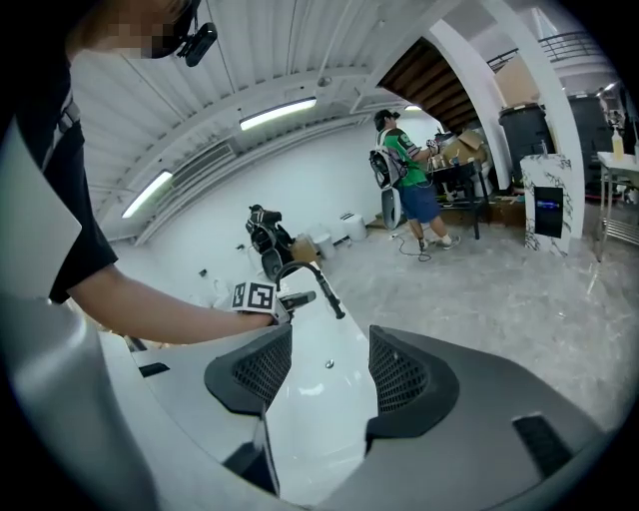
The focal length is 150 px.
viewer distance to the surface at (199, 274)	2.76 m.
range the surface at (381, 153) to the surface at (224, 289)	3.63 m.
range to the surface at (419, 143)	3.16 m.
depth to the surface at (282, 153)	2.81 m.
